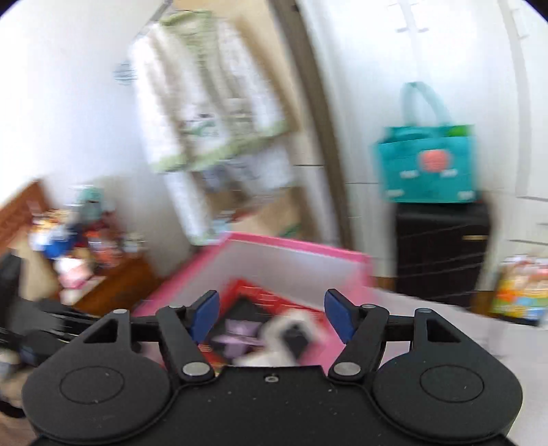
### What's the distance between the spot at pixel x=160, y=211 and the spot at pixel x=145, y=213? In centimetres, please.
10.0 centimetres

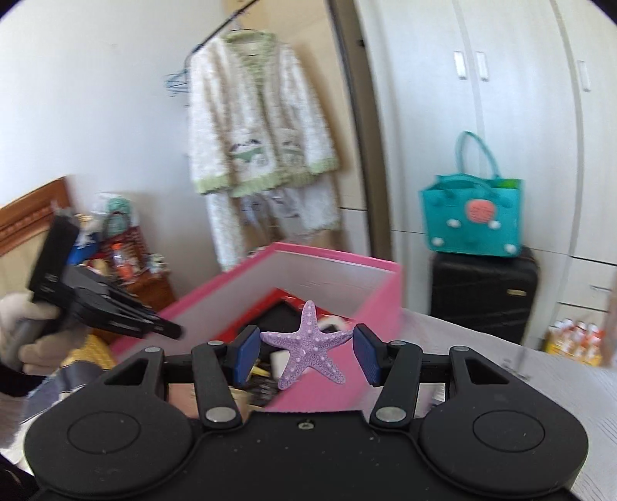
### What's the distance between the spot at pixel x=396, y=242 and the spot at pixel x=283, y=172? In centimetres, please.
51.4 centimetres

